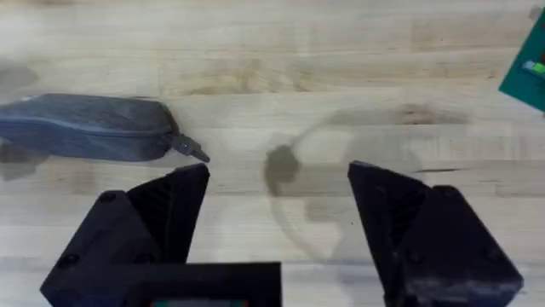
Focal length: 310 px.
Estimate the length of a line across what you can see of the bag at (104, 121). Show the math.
Real span: about 8.0 cm
Endpoints: (102, 159), (106, 96)
Span in pixels = sqrt((106 - 102)^2 + (159 - 96)^2) = 63 px
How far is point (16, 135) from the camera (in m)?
0.372
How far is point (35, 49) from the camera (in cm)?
45.3
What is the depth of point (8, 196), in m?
0.457
